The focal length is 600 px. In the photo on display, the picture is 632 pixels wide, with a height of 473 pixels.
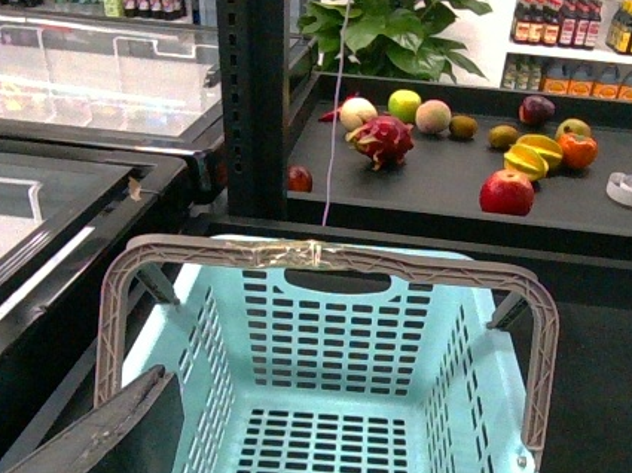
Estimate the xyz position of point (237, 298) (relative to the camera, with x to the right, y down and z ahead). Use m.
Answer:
(-0.081, 0.065, 0.624)

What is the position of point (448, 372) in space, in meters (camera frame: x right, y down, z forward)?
(0.132, 0.135, 0.576)

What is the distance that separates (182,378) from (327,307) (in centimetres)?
17.8

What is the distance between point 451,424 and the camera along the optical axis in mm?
535

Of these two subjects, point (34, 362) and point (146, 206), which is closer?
point (34, 362)

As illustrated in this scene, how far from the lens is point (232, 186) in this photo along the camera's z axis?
0.91 meters

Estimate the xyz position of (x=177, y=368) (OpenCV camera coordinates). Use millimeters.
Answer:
(-115, 111, 499)

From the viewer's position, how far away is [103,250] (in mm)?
663

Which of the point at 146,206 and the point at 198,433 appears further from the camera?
the point at 146,206

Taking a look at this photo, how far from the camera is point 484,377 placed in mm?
467

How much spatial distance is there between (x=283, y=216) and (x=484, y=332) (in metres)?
0.52

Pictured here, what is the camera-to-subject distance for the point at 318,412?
0.66 meters

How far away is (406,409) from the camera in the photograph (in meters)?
0.66

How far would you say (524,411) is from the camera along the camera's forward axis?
14.63 inches

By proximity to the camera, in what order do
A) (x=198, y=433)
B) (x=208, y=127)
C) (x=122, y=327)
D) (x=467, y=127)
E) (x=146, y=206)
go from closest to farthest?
(x=122, y=327) < (x=198, y=433) < (x=146, y=206) < (x=208, y=127) < (x=467, y=127)

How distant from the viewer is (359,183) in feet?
3.96

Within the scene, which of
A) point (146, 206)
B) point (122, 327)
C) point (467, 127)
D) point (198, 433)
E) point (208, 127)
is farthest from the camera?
point (467, 127)

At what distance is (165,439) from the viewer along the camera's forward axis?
94mm

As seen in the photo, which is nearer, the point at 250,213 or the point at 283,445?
the point at 283,445

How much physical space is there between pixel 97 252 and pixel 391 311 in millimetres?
323

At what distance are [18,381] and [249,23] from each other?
1.648 ft

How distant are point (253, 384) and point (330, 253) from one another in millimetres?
358

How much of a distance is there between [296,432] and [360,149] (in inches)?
28.38
